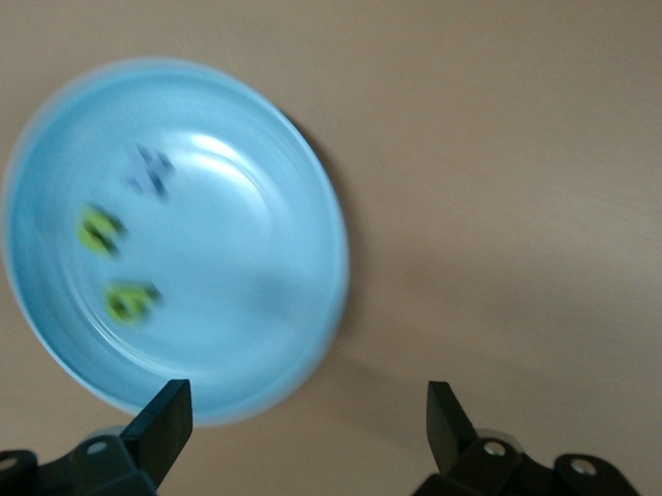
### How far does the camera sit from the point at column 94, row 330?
About 25.4 cm

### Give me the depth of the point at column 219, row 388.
About 24.0 cm

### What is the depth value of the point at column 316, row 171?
About 20.1 cm

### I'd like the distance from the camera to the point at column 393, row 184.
About 22.4 cm

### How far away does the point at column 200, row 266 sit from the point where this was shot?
About 24.2 cm

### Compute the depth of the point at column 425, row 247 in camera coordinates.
About 22.7 cm

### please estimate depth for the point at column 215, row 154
About 22.9 cm

